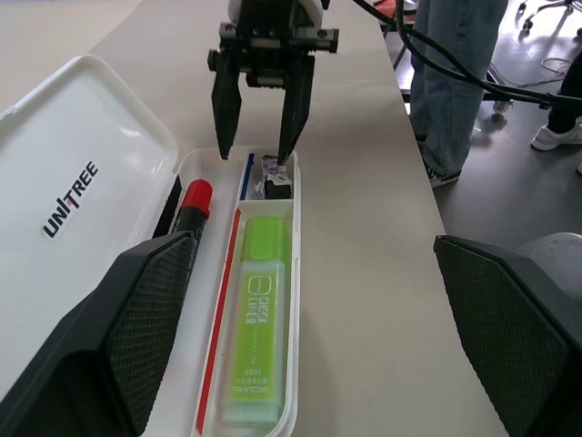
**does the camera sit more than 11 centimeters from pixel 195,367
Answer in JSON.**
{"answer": true}

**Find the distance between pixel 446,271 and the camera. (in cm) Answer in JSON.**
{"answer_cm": 9.8}

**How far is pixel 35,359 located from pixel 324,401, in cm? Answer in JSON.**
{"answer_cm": 13.1}

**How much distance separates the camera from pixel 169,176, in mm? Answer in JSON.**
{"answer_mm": 243}

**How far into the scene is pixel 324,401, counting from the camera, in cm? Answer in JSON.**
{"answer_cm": 15.9}

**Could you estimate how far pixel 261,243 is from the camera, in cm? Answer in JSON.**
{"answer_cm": 20.7}

